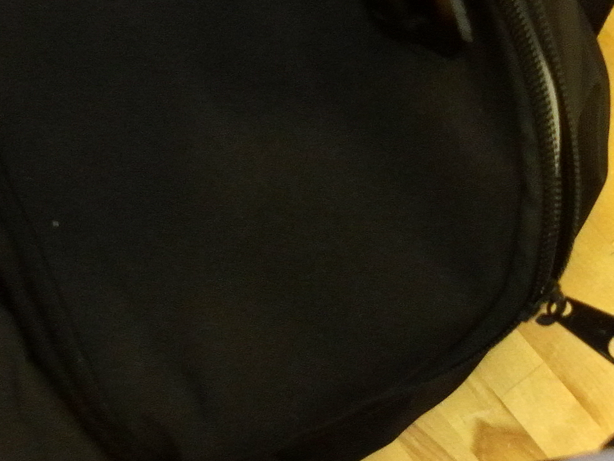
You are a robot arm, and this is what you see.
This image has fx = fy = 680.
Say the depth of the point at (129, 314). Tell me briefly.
I'd estimate 23.1 centimetres.

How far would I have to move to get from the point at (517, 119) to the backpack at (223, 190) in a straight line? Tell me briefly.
9.6 centimetres

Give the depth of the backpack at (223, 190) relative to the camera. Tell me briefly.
Looks like 22.2 centimetres.

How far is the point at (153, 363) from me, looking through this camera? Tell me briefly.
22.4 centimetres.

